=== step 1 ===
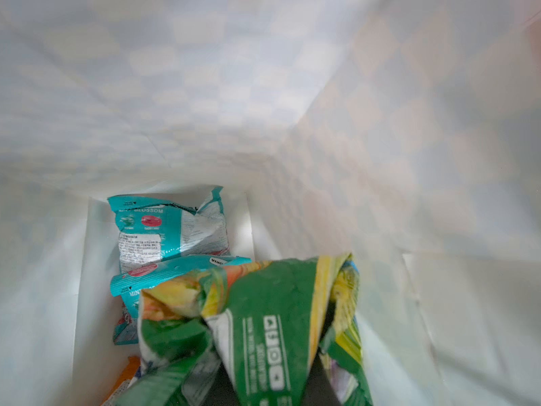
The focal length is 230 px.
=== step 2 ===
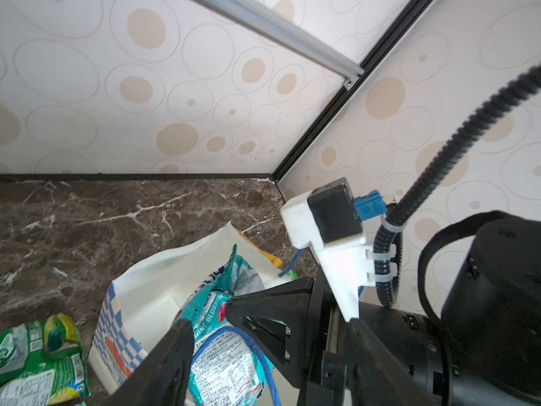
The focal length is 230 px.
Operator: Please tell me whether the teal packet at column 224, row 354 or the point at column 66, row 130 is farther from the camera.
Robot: I'd go with the point at column 66, row 130.
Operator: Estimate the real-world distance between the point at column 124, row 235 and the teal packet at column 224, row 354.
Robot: About 0.407 m.
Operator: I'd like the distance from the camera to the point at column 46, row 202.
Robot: Somewhere near 0.443 m.
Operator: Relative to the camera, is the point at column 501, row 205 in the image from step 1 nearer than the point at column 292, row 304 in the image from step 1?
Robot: Yes
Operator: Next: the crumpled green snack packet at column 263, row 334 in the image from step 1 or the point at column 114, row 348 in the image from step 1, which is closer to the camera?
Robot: The crumpled green snack packet at column 263, row 334 in the image from step 1.
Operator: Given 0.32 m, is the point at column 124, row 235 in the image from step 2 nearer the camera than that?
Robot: No
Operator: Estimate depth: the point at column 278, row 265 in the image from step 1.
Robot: Maybe 0.084 m.
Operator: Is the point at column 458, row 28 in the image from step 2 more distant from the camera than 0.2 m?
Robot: Yes
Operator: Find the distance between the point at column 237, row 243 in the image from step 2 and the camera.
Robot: I'd estimate 0.315 m.
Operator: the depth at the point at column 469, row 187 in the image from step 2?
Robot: 0.522 m, roughly.
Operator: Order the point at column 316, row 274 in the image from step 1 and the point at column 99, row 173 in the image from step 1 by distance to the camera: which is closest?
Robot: The point at column 316, row 274 in the image from step 1 is the nearer one.
